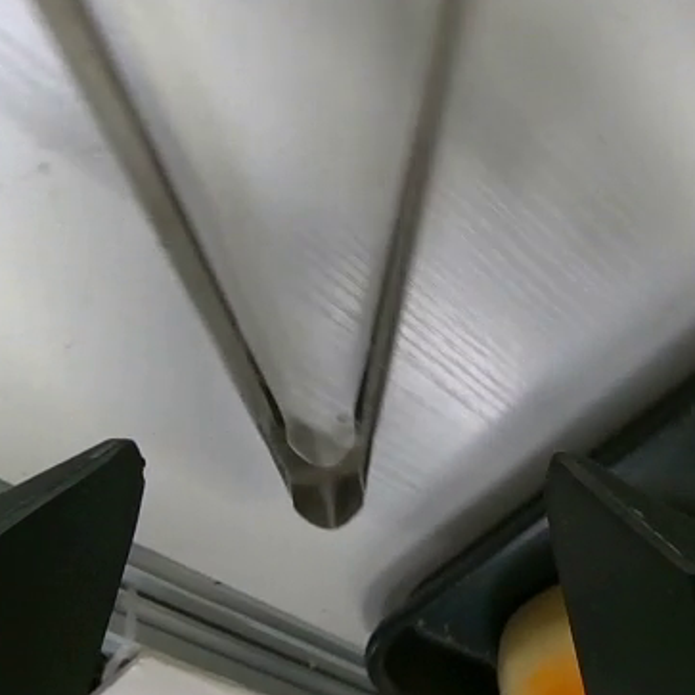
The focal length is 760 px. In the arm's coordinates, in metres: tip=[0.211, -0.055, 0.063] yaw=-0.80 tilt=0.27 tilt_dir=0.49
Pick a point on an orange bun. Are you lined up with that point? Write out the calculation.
Orange bun: pixel (542, 688)
Going straight down, the gripper lands at: (332, 317)
Offset right in the picture ≈ 0.065 m
Offset up in the picture ≈ -0.128 m
Picture right, in the arm's axes = (cos(yaw), sin(yaw)) = (cos(-0.80), sin(-0.80)) = (0.697, -0.717)
Picture up, in the arm's axes = (-sin(yaw), cos(yaw)) = (0.717, 0.697)
Move = offset right × picture right + offset up × picture up = 0.065 × (0.697, -0.717) + (-0.128) × (0.717, 0.697) = (-0.046, -0.136) m
New position = tip + move = (0.211, -0.055) + (-0.046, -0.136) = (0.165, -0.191) m
Length of the move = √((-0.046)² + (-0.136)²) = 0.144 m
Lined up (within 0.02 m)? 0.144 ≥ 0.02, so no
